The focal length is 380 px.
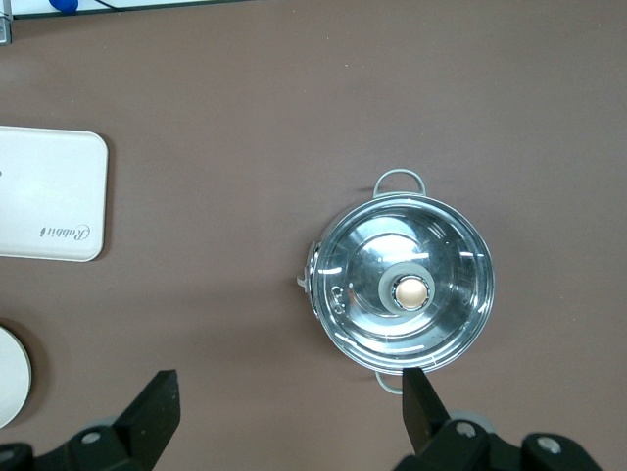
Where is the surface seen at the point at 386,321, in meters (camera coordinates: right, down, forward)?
(0.110, 0.131, 0.590)

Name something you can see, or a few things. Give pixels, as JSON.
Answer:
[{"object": "glass lid", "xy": [402, 288]}]

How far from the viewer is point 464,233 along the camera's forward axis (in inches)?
20.24

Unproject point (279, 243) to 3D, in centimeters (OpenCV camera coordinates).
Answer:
(-6.1, 1.1, 64.1)

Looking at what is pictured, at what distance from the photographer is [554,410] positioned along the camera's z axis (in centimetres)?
63.2

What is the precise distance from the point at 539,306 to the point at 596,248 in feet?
0.437

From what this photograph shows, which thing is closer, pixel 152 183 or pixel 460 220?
pixel 460 220

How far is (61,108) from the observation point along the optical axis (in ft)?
2.122

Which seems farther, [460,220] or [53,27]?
[53,27]

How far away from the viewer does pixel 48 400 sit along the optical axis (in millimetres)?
661

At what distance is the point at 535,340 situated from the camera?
2.067 ft

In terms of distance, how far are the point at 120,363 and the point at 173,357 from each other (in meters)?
0.097

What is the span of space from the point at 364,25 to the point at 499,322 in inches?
21.41

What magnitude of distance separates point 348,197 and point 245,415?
0.413 meters

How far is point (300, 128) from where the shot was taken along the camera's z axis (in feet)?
2.081

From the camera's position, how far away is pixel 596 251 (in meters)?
0.623

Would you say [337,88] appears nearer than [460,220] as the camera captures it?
No

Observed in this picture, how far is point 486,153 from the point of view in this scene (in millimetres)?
625
